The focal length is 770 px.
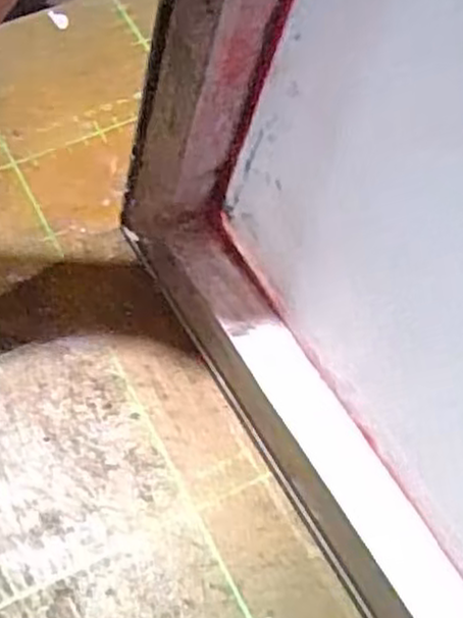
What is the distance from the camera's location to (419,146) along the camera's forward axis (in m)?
0.275

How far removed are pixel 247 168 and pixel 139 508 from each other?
147 mm

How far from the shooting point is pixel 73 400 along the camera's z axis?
33.7 centimetres

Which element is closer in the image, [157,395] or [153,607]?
[153,607]

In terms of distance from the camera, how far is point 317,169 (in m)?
0.290

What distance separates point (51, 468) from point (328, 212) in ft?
0.513

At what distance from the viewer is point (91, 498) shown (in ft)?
1.049

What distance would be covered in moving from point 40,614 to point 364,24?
0.244m

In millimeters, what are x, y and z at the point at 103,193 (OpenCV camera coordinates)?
(-66, -60, 390)

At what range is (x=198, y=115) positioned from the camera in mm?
280

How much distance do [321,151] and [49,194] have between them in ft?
0.528

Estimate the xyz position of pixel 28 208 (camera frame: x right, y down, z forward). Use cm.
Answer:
(-10.3, -5.1, 37.9)

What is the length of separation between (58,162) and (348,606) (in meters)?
0.253

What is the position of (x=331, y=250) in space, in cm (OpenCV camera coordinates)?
(3.8, -2.3, 30.5)

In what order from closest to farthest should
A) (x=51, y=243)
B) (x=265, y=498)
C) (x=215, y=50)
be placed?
(x=215, y=50) < (x=265, y=498) < (x=51, y=243)

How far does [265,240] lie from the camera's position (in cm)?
31.9

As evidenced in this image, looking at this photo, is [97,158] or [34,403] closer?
[34,403]

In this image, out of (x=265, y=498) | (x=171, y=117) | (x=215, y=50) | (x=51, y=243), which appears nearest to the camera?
(x=215, y=50)

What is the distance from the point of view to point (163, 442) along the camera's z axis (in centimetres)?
33.6

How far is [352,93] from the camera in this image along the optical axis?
267mm

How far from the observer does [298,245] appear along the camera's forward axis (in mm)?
311

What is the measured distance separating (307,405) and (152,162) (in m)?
0.119

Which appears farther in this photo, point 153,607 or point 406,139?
point 153,607
